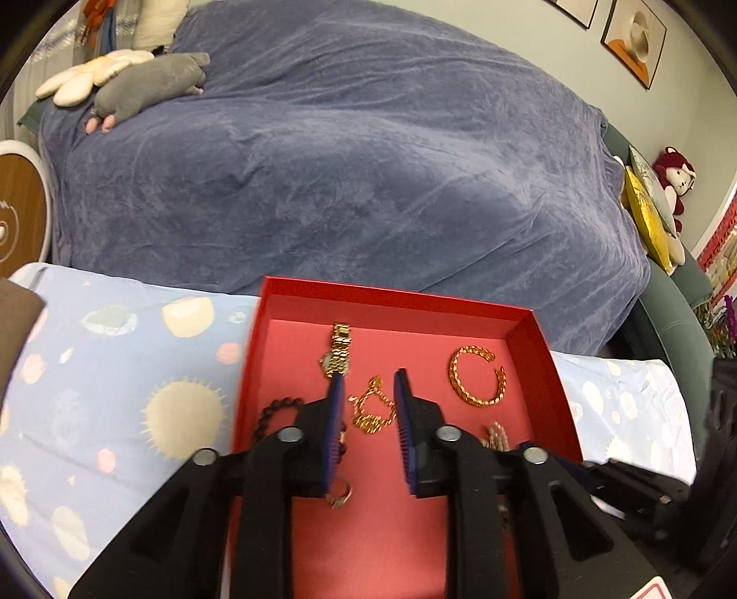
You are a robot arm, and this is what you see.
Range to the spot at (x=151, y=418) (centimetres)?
About 15 cm.
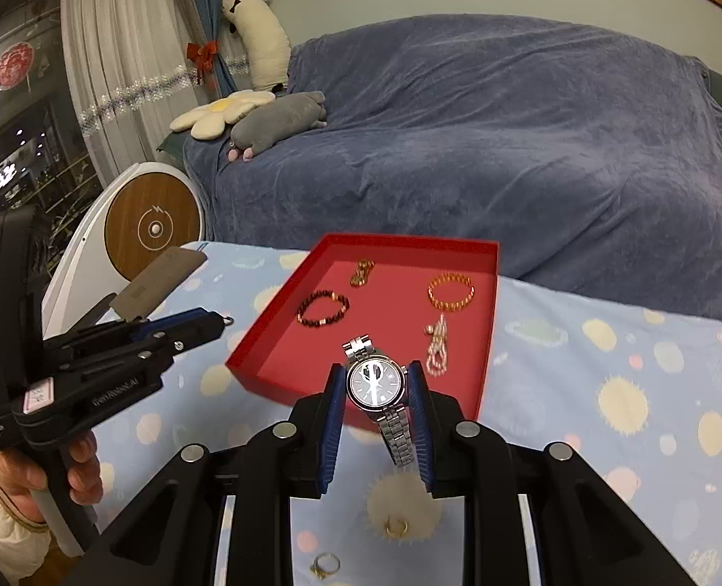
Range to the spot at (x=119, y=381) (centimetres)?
About 10 cm.
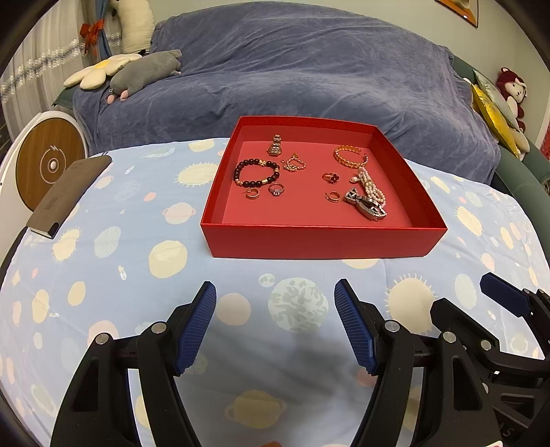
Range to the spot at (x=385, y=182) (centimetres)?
About 29 cm.
